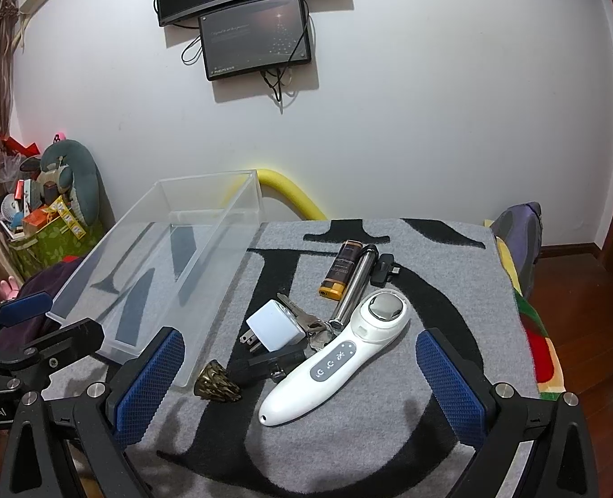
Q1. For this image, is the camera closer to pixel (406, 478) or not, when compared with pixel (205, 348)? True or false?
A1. True

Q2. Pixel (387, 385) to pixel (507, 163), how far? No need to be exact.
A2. 50 inches

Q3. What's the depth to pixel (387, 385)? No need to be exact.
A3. 7 inches

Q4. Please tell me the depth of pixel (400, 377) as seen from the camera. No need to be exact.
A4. 7 inches

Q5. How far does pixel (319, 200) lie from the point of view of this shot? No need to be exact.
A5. 47 inches

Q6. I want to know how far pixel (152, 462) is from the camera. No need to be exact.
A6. 5 inches

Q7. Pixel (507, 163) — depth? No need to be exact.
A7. 39 inches

